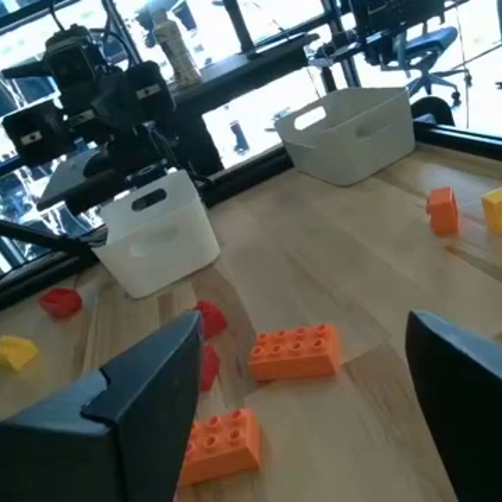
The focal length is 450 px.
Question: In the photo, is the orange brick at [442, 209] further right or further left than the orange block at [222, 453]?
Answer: right

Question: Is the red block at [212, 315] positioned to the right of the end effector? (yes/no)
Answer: No

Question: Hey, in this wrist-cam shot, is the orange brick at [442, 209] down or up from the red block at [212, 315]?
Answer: up

